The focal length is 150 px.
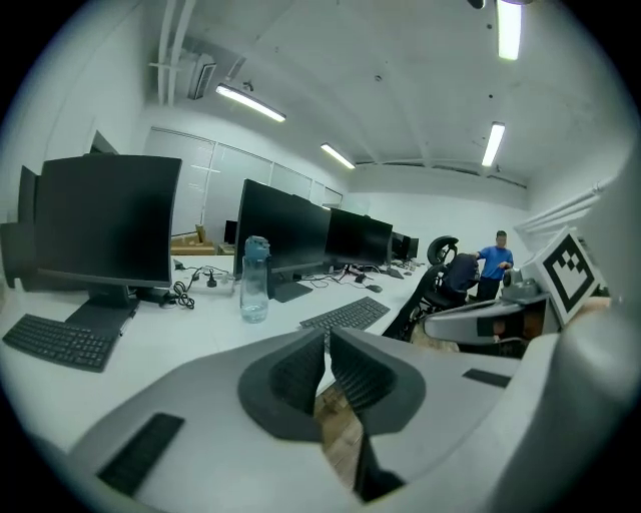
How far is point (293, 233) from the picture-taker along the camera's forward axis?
641 millimetres

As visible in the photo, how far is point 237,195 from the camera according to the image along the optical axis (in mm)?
2485

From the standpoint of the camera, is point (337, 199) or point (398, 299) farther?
point (337, 199)

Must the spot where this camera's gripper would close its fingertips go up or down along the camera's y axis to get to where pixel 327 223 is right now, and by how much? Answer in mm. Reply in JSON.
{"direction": "up", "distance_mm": 235}

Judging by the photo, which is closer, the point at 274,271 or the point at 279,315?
the point at 279,315

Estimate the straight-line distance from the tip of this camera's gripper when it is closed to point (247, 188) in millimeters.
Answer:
468

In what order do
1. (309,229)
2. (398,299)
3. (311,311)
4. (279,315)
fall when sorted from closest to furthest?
(279,315), (311,311), (309,229), (398,299)

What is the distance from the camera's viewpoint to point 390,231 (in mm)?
1190

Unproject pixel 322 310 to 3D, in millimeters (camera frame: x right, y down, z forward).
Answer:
(-7, 220, 587)

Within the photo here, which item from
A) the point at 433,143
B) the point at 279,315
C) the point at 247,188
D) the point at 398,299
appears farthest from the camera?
the point at 433,143

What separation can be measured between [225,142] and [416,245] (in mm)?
3616

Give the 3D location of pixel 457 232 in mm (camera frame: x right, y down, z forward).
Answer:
(3355, -571, 3057)

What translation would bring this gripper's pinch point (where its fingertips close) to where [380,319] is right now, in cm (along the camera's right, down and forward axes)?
(22.0, 20.5, 45.6)

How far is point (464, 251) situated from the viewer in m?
2.958

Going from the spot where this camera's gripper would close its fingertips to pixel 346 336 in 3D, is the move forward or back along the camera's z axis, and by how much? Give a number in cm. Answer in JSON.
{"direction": "back", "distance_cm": 1.8}

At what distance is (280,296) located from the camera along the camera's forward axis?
2.038 ft

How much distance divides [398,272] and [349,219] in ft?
3.155

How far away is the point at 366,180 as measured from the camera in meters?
4.343

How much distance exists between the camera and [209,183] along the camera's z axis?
6.772ft

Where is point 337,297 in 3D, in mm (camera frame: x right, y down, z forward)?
(66, 207, 736)

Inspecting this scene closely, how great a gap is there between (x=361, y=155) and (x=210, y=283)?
4.970 m

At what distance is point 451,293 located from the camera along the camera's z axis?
1842mm

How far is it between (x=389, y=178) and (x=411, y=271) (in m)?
3.330

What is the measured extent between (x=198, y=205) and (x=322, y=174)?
120.27 inches

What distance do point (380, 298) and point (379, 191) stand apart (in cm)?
416.6

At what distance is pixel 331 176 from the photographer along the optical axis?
4.113 meters

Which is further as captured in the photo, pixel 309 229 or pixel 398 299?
pixel 398 299
